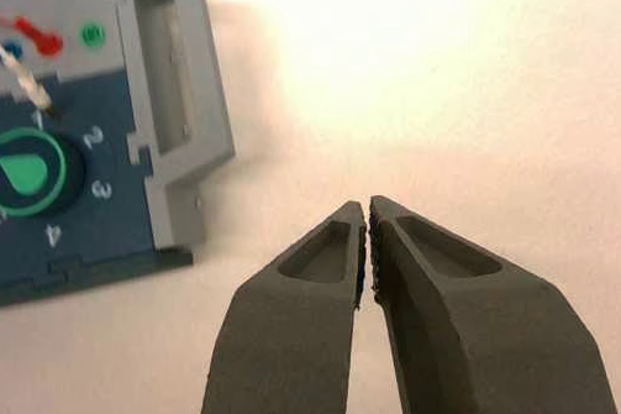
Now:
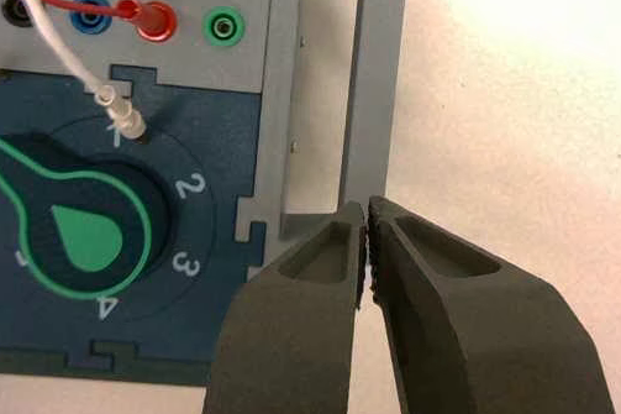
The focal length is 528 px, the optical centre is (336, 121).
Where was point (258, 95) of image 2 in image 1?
[124, 71]
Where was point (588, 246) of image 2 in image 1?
[434, 140]
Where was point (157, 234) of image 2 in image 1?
[75, 168]
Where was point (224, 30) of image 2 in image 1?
[92, 37]
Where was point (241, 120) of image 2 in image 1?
[116, 90]
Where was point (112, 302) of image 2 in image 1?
[57, 232]
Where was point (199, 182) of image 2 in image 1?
[98, 132]
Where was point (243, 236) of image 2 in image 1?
[135, 160]
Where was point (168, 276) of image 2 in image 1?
[92, 201]
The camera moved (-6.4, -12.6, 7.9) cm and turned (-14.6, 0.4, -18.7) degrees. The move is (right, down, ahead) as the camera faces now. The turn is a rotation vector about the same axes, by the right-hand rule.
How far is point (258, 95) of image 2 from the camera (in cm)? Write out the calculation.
In image 1: (124, 71)
Lens distortion: small
Corrected for the turn = (124, 71) rotated by (14.6, -0.4, 18.7) degrees = (156, -143)
Disparity in y = -143 − 95 = -238 px
Pixels from centre = -143 − 121 = -264 px
Depth = (focal length × move down − pixels from centre × move ahead) ÷ disparity = (528 × (-12.6) − (-264) × 7.9) ÷ (-238) = (-6652.8 − (-2085.6)) ÷ (-238) = -4567.2 ÷ (-238) = 19.2 cm
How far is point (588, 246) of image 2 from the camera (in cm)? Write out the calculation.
In image 1: (434, 140)
Lens distortion: small
Corrected for the turn = (434, 140) rotated by (14.6, -0.4, 18.7) degrees = (442, 37)
Disparity in y = 37 − 246 = -209 px
Pixels from centre = 37 − 121 = -84 px
Depth = (focal length × move down − pixels from centre × move ahead) ÷ disparity = (528 × (-12.6) − (-84) × 7.9) ÷ (-209) = (-6652.8 − (-663.6)) ÷ (-209) = -5989.2 ÷ (-209) = 28.7 cm
